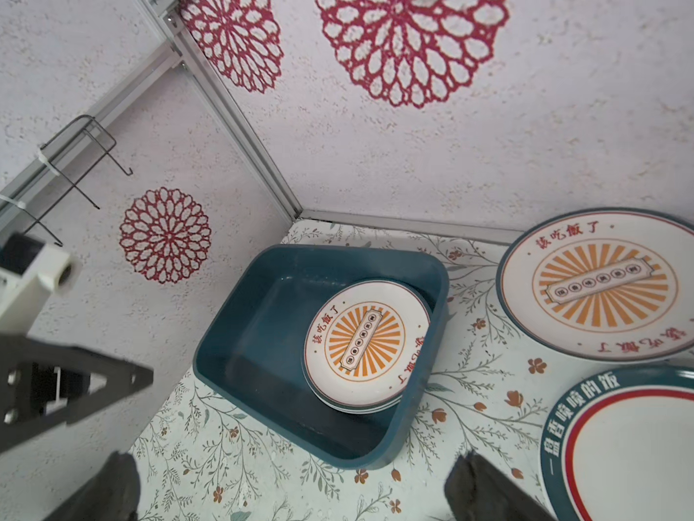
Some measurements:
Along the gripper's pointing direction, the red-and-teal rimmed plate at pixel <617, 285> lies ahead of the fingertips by 23 centimetres.
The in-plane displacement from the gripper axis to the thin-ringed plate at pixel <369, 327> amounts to 10 centimetres right and 16 centimetres down.
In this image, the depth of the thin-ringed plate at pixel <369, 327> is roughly 45 centimetres.
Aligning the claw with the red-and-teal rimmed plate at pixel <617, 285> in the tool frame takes 32 centimetres right and 6 centimetres down.
